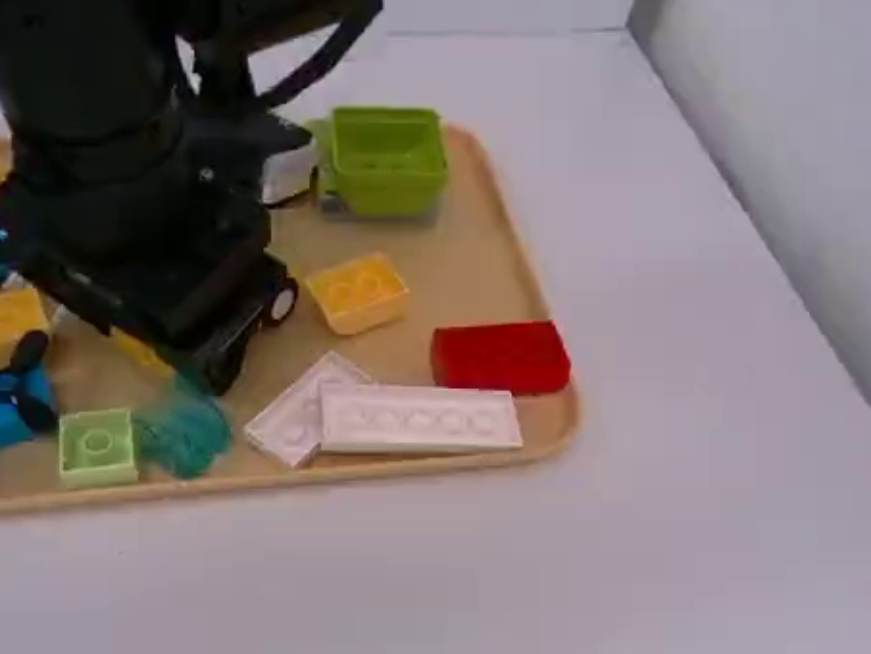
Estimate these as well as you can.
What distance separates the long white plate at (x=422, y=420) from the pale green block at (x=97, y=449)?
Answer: Around 15.0cm.
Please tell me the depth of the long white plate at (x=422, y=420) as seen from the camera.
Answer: Roughly 36.0cm.
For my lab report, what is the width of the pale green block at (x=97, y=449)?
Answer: Around 3.3cm across.
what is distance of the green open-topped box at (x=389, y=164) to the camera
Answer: Somewhere near 46.2cm.
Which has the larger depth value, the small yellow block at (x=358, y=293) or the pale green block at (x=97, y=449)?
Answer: The farther one is the small yellow block.
